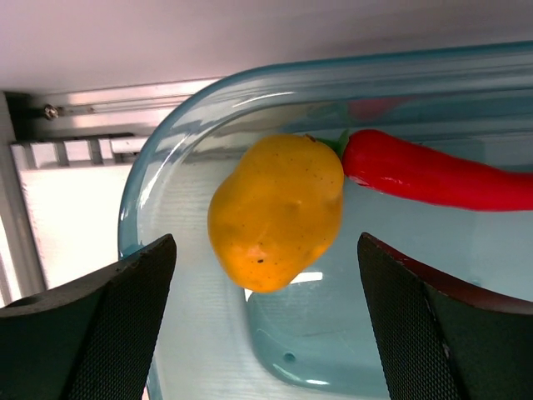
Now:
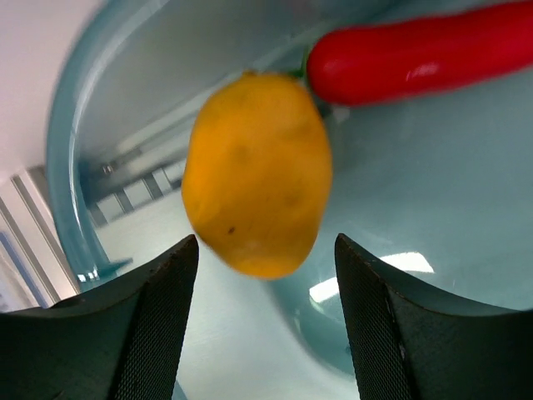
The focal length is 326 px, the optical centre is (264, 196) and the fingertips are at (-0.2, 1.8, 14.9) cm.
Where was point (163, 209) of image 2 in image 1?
[99, 176]
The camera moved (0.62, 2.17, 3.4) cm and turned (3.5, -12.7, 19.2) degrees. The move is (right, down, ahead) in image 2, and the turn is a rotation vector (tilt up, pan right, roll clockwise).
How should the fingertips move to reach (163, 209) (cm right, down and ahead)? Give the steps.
Match in image 1: (99, 176)
Lens distortion: small
Without the rotation = (99, 176) rotated by (-3.5, 12.7, -19.2) degrees = (186, 236)
Disparity in y = 236 − 209 = 27 px
Pixels from centre = 236 − 196 = 40 px
Depth = (focal length × move down − pixels from centre × move ahead) ÷ disparity = (326 × 2.17 − 40 × 3.4) ÷ 27 = (707.42 − 136) ÷ 27 = 571.42 ÷ 27 = 21.2 cm
Right of the camera = (x − centre x) × depth ÷ focal length = (163 − 264) × 21.2 ÷ 326 = -6.6 cm
Down from the camera = (y − centre y) × depth ÷ focal length = (209 − 196) × 21.2 ÷ 326 = 0.8 cm
Offset = (right, down, depth) − fingertips = (-6.6, 0.8, 21.2) − (-0.2, 1.8, 14.9) = (-6.4, -1.0, 6.3) cm
If I closed now, would that point be between the fingertips? no
